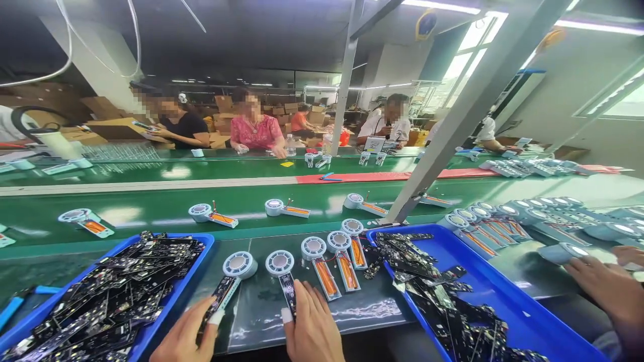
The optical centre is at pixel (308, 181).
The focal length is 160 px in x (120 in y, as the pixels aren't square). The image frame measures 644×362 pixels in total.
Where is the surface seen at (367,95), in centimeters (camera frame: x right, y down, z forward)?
(179.2, -348.8, 483.3)

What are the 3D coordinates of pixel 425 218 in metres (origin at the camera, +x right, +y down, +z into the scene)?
(0.400, 0.166, 0.539)

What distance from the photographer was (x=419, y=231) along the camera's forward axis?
478mm

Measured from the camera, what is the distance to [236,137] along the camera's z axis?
3.981 ft

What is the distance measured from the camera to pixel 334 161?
1026 millimetres

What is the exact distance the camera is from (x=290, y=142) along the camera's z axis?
324.2 centimetres

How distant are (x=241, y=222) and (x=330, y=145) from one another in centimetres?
83.0

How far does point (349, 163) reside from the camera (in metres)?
1.068

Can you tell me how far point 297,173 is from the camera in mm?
1135

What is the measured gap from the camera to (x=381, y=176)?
837 mm

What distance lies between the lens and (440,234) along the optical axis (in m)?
0.473

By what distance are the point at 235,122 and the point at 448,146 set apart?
125.1cm

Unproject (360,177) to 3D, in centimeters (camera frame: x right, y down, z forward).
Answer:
(26.6, -3.0, 81.1)

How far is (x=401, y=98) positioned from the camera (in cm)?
118.0
